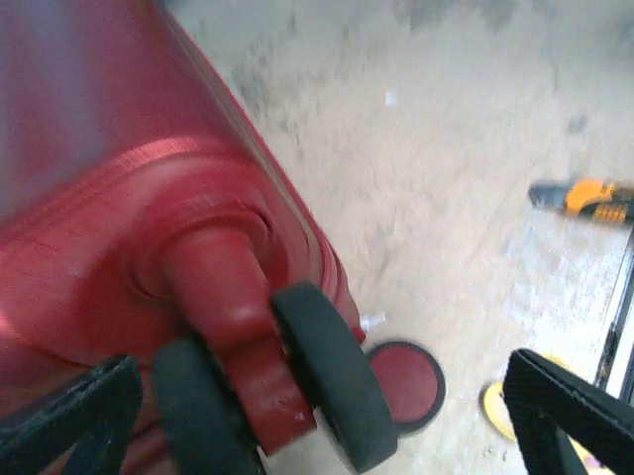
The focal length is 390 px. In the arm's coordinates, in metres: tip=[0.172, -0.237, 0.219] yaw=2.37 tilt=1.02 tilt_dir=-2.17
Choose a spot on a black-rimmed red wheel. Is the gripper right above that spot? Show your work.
Black-rimmed red wheel: at (410, 376)
Where the gripper would land: (321, 372)
Gap right in the image ≈ 0.010 m
Gap up in the image ≈ 0.033 m
Image right, in the arm's axes = (cos(yaw), sin(yaw)) = (cos(2.37), sin(2.37)) = (-0.717, 0.697)
Image up, in the arm's axes = (-sin(yaw), cos(yaw)) = (-0.697, -0.717)
Move = gap right × image right + gap up × image up = 0.010 × (-0.717, 0.697) + 0.033 × (-0.697, -0.717) = (-0.030, -0.017) m
New position = tip + move = (0.172, -0.237) + (-0.030, -0.017) = (0.142, -0.254) m
Length of the move = √((-0.030)² + (-0.017)²) = 0.034 m
Lined up (within 0.02 m)? 0.034 ≥ 0.02, so no
